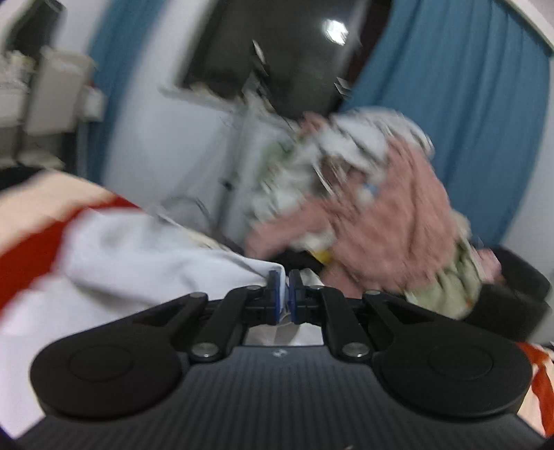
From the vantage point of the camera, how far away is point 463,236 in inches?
35.73

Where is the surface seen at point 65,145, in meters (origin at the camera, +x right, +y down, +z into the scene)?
(-1.404, -0.455, 1.192)

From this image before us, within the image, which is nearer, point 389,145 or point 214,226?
point 389,145

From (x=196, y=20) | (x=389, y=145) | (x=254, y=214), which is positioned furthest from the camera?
(x=196, y=20)

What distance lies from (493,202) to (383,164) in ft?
3.71

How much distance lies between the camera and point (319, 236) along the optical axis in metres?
0.88

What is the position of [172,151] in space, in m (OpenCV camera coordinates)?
(-0.646, -0.376, 1.405)

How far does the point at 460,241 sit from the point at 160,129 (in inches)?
66.51

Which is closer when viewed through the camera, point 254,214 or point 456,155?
point 254,214

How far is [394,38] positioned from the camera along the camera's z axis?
1056 mm

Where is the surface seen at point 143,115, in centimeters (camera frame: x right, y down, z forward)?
(-86.2, -62.1, 136.0)

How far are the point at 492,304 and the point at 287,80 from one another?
5.031ft

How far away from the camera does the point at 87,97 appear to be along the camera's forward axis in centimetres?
87.0

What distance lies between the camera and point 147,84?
4.287ft

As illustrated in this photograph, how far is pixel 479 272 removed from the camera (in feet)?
2.77

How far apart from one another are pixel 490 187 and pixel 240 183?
60.75 inches

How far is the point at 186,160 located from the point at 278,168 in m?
0.65

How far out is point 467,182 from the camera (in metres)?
1.25

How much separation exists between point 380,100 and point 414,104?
0.676 feet

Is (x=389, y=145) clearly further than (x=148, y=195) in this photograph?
No

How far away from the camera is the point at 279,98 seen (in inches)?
55.10

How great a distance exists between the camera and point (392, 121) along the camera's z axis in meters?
0.97

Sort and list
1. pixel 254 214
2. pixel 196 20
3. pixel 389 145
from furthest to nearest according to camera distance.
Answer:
pixel 196 20 → pixel 254 214 → pixel 389 145
